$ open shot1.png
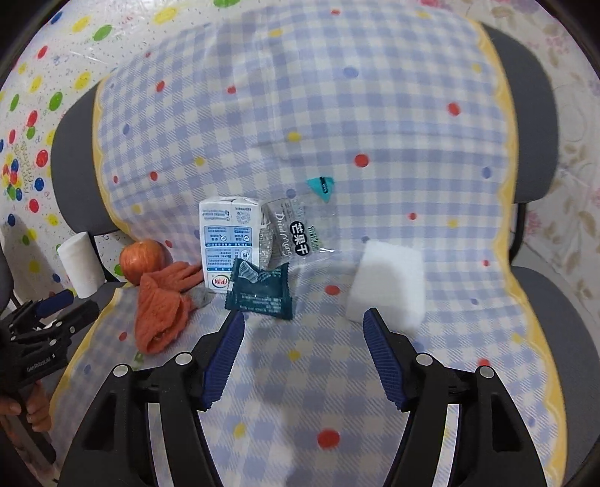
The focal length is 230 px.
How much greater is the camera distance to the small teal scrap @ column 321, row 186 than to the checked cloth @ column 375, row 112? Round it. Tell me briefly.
5 cm behind.
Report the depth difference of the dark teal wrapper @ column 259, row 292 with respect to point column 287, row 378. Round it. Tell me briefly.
Looks like 6 cm.
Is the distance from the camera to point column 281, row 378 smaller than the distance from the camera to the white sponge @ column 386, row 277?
yes
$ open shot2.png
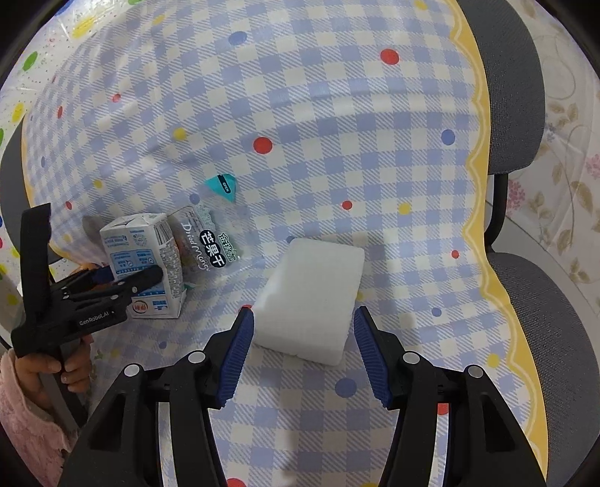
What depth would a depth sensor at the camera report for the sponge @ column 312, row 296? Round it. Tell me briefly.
About 17 cm from the camera.
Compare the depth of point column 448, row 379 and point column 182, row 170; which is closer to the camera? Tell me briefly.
Closer: point column 448, row 379
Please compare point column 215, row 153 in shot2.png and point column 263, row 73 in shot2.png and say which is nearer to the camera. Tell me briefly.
Point column 263, row 73 in shot2.png.
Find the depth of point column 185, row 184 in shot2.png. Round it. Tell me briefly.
Close to 19 cm.
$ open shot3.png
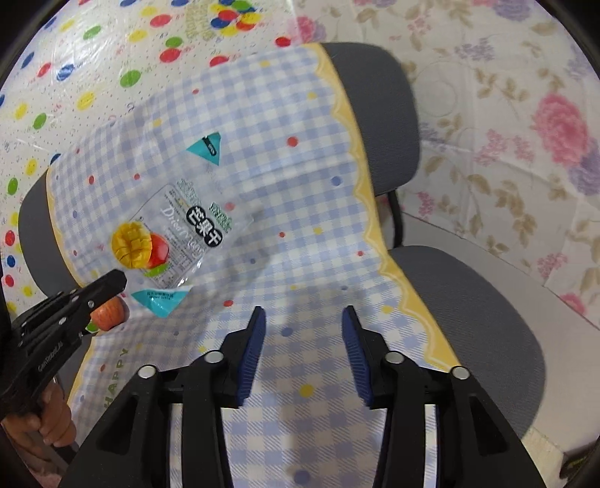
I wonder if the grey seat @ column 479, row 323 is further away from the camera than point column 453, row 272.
no
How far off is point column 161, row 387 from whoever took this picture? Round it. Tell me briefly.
Its depth is about 6 cm.
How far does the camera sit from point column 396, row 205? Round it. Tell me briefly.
36 cm, roughly.
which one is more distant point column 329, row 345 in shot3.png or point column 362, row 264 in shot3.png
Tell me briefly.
Point column 362, row 264 in shot3.png, it's more distant.
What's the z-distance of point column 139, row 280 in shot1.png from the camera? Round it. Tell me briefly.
Maybe 28 cm.
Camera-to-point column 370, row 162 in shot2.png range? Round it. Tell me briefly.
I'd say 18 cm.
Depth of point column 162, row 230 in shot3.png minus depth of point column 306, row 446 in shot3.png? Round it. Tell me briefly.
17 cm behind.
